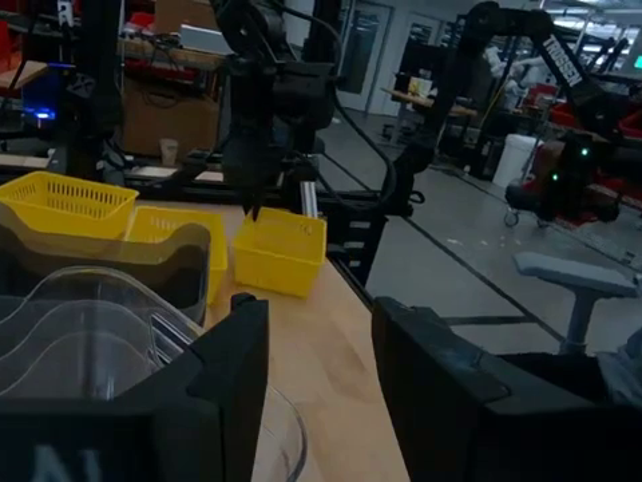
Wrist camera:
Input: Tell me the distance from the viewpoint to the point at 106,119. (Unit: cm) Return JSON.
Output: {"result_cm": 64.7}
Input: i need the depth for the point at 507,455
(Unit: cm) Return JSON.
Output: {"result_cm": 5.6}
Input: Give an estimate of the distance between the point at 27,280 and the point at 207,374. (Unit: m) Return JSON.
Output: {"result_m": 0.389}
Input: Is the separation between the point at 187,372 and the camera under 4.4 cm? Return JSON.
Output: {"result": false}
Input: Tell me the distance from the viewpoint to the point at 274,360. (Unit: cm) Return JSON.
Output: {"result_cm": 43.9}
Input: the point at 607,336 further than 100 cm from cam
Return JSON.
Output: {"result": true}
